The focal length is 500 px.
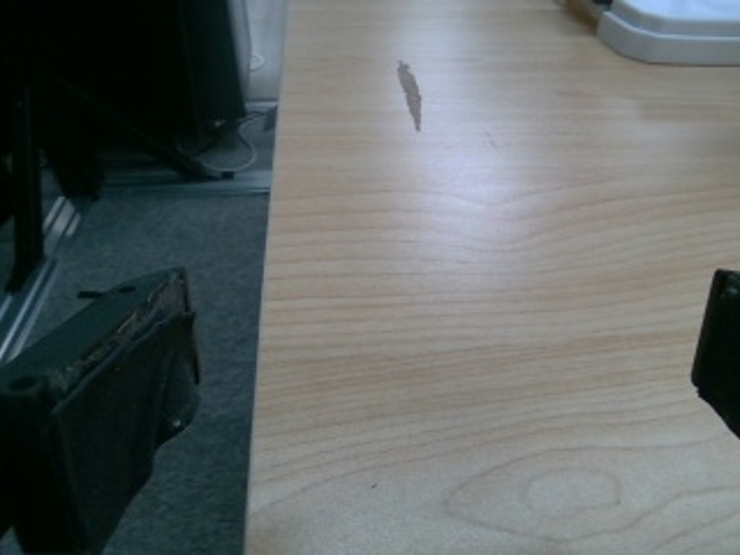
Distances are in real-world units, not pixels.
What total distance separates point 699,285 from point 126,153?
1503 mm

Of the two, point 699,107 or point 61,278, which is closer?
point 699,107

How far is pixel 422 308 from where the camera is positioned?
0.534ft

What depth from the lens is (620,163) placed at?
0.766 ft

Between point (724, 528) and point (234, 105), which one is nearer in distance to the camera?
point (724, 528)

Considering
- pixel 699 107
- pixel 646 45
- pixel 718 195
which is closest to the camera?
pixel 718 195

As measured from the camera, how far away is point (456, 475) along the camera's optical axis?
12.2cm

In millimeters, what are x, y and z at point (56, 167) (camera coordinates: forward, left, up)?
(1260, 766, 270)

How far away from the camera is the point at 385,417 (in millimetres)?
134

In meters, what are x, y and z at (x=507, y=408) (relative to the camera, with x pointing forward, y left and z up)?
(0.136, -0.038, -0.036)

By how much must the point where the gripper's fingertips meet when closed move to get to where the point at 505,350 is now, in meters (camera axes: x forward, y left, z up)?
(0.039, -0.026, -0.020)

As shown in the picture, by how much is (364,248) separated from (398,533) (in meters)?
0.099

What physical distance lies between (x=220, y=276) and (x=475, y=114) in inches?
36.52

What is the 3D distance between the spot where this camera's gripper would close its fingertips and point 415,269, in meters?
0.065

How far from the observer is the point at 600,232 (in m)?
0.194

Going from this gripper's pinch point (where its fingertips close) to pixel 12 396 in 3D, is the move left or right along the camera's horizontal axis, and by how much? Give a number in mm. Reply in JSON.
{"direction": "left", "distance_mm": 53}

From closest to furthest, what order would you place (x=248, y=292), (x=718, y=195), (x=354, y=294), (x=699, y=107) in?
(x=354, y=294), (x=718, y=195), (x=699, y=107), (x=248, y=292)

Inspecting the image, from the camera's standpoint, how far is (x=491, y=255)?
182 millimetres

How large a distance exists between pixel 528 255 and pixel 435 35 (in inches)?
9.51

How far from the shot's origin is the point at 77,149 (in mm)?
1264

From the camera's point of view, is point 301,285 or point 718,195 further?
point 718,195

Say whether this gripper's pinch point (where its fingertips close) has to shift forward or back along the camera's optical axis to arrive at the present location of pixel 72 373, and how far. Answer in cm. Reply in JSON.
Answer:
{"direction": "back", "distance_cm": 5.1}

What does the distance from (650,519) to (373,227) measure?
127 millimetres

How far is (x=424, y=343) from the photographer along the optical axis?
152mm

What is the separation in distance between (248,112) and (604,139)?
144.1cm

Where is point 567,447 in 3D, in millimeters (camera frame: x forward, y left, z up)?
(128, -51, -44)

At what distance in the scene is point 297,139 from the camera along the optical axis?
24.2cm
